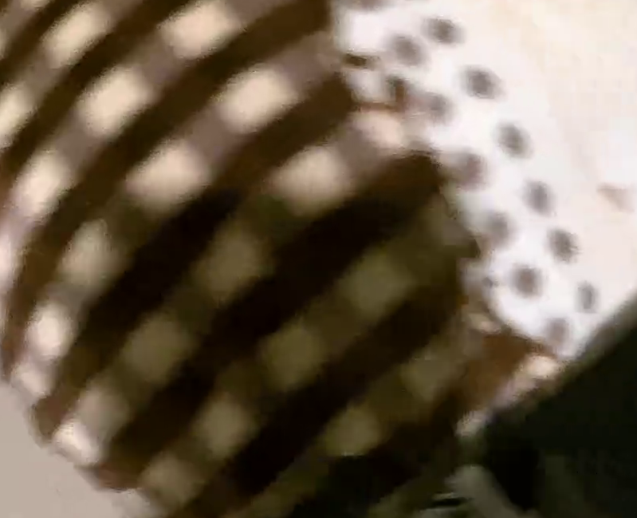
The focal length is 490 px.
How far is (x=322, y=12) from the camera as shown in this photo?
124mm

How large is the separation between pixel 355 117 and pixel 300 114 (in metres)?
0.014

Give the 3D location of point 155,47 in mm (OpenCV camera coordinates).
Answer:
(-45, -55, 116)

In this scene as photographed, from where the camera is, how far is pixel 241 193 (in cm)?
11.9

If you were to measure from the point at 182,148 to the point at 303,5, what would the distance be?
0.050m

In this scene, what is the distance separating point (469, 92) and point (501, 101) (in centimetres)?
1.0

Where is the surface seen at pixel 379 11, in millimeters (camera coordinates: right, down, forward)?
(13, -70, 126)

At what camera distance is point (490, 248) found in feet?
0.420

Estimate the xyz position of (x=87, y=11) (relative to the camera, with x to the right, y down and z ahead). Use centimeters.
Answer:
(-6.8, -6.9, 11.3)

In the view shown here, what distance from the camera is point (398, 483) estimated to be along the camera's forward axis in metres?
0.119

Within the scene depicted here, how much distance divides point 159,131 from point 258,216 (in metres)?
0.034

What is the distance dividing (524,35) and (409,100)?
1.90 inches

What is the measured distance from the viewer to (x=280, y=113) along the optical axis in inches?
4.76

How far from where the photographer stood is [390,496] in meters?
0.118

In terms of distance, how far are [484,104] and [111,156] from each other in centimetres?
10.0

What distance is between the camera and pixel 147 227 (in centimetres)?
11.5

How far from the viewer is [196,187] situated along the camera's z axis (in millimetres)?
117

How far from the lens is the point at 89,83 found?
0.113m
